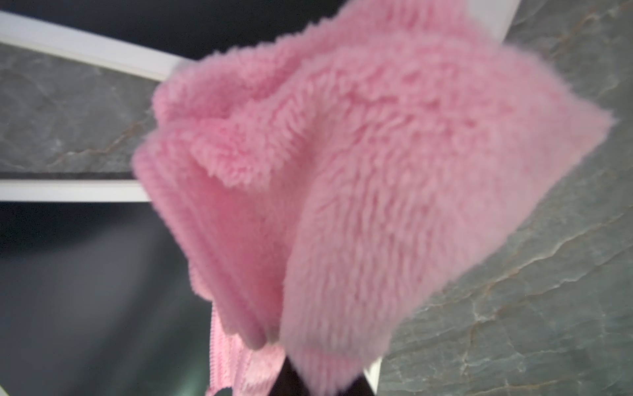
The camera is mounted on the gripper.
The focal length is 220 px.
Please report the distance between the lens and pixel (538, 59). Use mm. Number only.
73
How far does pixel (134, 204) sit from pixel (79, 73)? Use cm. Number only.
5
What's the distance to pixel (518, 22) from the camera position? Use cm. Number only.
7
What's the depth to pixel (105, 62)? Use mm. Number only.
73
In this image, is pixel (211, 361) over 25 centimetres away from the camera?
no
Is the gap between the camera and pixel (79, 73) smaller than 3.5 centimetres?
no
